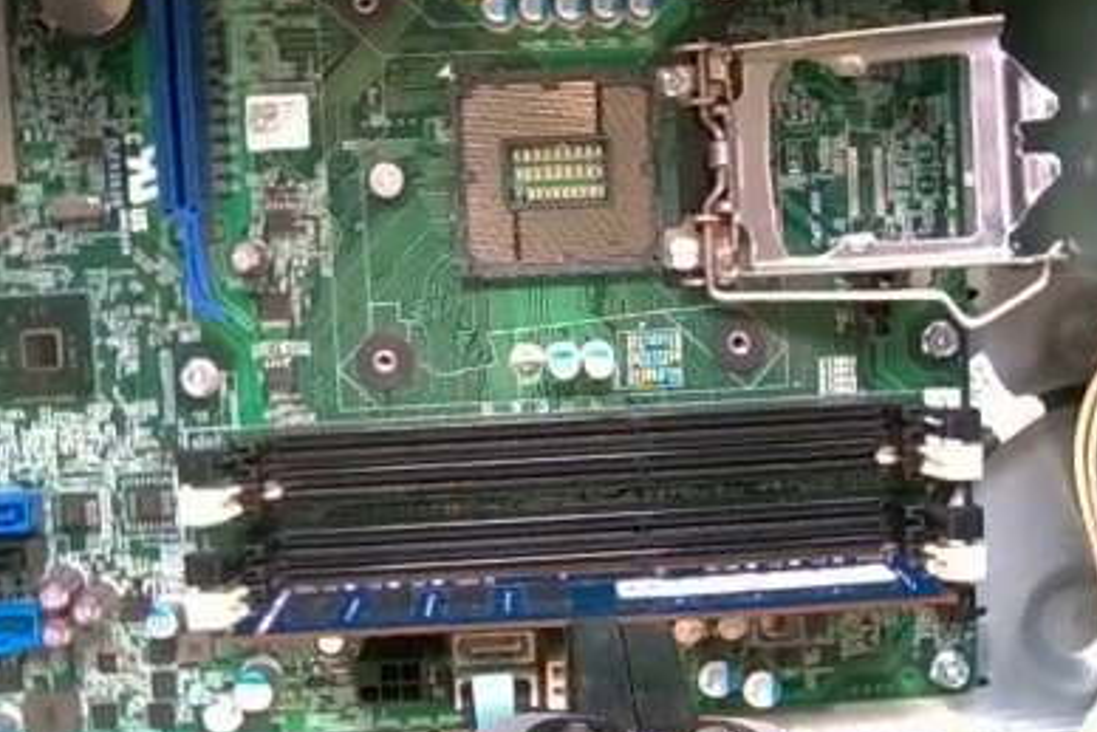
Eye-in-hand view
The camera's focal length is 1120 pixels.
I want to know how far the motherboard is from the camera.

Roughly 236 mm from the viewpoint.

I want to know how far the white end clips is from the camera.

Roughly 224 mm from the viewpoint.

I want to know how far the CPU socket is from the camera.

Roughly 235 mm from the viewpoint.

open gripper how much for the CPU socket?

I'd put it at 41 mm.

